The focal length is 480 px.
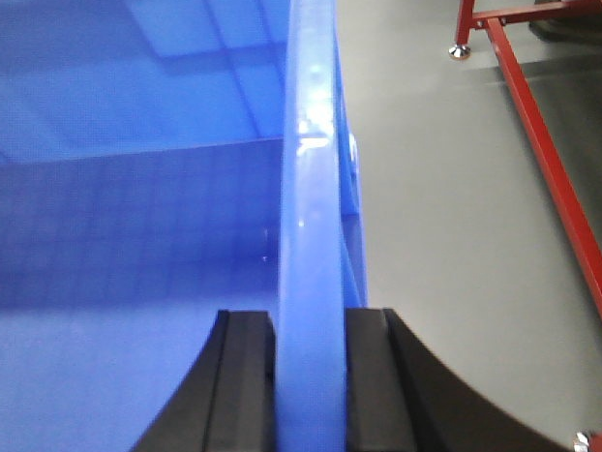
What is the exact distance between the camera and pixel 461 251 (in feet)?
3.981

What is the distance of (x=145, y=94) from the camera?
302 millimetres

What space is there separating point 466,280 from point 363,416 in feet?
3.772

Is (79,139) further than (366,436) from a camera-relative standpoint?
Yes

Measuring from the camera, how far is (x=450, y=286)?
3.825ft

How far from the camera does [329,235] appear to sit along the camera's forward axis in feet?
0.329

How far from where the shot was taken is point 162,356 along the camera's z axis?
290mm

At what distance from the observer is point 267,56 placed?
0.868 ft

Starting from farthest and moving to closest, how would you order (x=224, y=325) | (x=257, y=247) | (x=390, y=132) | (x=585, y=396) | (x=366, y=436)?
(x=390, y=132)
(x=585, y=396)
(x=257, y=247)
(x=224, y=325)
(x=366, y=436)

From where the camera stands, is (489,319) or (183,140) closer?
(183,140)

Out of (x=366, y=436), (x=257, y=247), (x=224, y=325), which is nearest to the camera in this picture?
(x=366, y=436)

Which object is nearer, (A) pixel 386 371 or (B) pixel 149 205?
(A) pixel 386 371

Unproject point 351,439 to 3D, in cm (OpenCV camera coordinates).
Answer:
(0.8, 3.5, 8.1)

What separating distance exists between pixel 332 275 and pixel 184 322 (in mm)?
191

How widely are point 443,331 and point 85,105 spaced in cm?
99.5

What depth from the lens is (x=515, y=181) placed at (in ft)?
4.311

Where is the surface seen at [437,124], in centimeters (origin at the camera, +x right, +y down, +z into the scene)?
(41.7, -31.0, 145.5)

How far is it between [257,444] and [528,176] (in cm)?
139.8

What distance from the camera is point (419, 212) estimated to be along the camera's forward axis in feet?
4.279

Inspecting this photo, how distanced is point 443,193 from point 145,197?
3.675ft

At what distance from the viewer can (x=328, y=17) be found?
166 millimetres

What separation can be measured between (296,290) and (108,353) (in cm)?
22.4

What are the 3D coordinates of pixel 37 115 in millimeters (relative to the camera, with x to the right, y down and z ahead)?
(-183, -77, 334)
